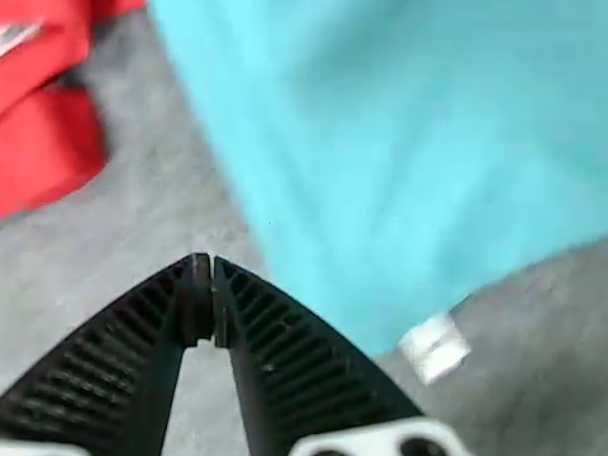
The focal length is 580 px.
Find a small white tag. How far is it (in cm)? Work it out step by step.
Position in the image: (434, 345)
Opposite edges: (411, 363), (460, 331)
Span in pixels = sqrt((460 - 411)**2 + (363 - 331)**2) = 59 px
Physical span ~ 2.1 cm
Depth = focal length * physical span / span in pixels = 580 * 2.1 / 59 = 20.6 cm
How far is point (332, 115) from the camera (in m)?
0.205
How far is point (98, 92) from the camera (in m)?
0.212
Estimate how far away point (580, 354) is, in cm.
21.2
